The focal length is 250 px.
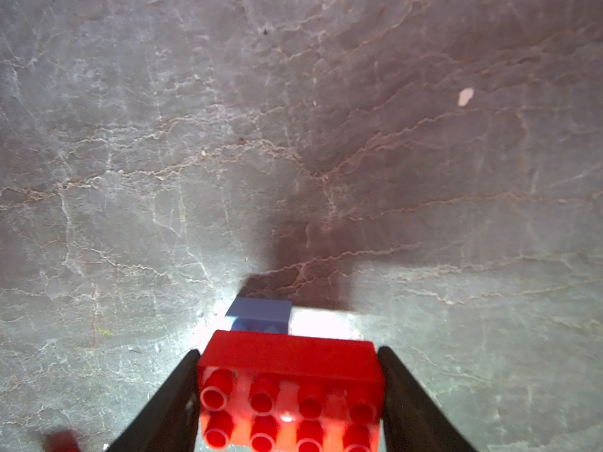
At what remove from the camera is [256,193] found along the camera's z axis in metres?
0.13

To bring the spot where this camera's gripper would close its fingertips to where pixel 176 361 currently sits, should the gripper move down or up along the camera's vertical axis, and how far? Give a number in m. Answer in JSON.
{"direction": "down", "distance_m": 0.027}

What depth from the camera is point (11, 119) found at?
0.421ft

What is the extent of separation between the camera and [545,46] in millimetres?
109

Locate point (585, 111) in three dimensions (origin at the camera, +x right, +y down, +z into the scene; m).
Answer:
(0.121, -0.046, 0.113)

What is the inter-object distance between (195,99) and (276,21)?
5.1 centimetres

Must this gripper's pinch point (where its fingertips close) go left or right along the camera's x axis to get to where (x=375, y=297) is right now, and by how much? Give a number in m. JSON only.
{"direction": "right", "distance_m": 0.042}

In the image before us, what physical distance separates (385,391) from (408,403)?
0.052 feet

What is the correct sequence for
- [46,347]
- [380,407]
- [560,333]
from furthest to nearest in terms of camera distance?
[46,347] > [560,333] > [380,407]

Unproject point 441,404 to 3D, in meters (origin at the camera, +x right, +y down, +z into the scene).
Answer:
(0.076, 0.091, 0.144)

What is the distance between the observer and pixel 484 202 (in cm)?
12.2

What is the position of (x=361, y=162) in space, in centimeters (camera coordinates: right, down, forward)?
(2.8, -2.8, 12.2)

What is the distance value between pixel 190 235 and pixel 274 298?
0.06 m

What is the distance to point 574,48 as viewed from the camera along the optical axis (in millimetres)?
109

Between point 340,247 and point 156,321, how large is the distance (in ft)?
0.38

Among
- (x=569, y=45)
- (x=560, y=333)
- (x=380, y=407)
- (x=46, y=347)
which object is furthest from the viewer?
(x=46, y=347)

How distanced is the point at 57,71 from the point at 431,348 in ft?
0.77

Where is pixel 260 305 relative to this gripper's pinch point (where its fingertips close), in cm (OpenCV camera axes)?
(-1.8, -1.1, 3.5)

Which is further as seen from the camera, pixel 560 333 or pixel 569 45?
pixel 560 333

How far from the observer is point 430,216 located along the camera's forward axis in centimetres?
12.5

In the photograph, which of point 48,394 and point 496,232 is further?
point 48,394

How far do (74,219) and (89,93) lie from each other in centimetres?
6.4

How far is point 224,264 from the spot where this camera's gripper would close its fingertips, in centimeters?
6.3

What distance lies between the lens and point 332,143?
121 mm

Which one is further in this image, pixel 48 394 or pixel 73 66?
pixel 48 394

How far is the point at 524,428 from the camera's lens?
14.3 centimetres

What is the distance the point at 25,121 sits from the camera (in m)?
0.13
